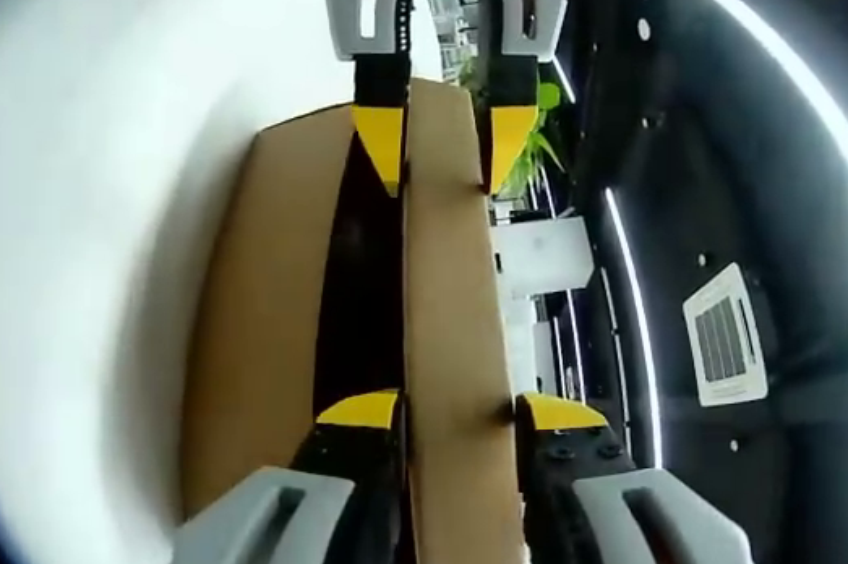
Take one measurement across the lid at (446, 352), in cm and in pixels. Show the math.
Physical span ~ 3.5 cm
Endpoints: (406, 355), (504, 349)
Span in the image = sqrt((504 - 406)**2 + (355 - 349)**2) = 98 px
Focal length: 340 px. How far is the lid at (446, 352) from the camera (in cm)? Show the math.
Distance = focal length * physical span / span in the image = 340 * 3.5 / 98 = 12.1 cm
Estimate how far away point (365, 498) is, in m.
0.05
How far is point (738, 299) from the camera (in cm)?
170.1
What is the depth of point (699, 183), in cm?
226.8
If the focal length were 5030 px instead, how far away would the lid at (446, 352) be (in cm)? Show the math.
Distance = focal length * physical span / span in the image = 5030 * 3.5 / 98 = 179.6 cm
